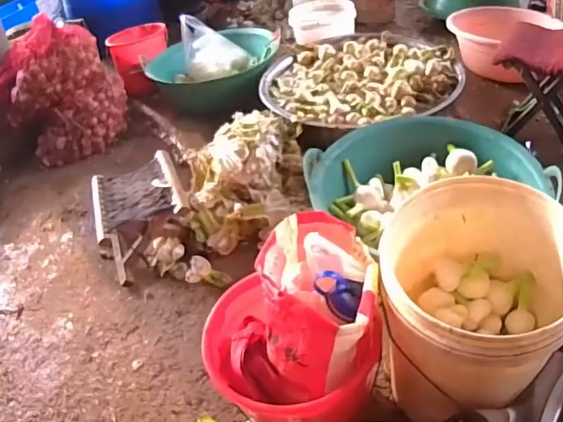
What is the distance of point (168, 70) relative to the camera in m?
1.99

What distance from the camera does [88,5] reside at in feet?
8.10

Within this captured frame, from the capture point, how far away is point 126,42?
82.98 inches

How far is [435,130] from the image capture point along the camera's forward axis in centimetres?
124.7

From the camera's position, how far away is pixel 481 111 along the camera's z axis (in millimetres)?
1750

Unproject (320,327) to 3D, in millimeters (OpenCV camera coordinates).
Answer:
(48, 145, 610)

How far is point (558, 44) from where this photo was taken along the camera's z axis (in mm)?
1188

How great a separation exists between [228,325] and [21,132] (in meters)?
1.46

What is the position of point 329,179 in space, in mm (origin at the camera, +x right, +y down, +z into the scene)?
(115, -76, 1178)

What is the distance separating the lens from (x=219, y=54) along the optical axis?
6.031ft

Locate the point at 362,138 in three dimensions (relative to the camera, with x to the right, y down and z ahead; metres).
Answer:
(0.209, -0.189, 1.265)

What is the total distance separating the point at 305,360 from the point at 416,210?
0.29m

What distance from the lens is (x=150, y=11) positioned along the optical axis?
2710 mm

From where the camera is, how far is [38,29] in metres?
1.54
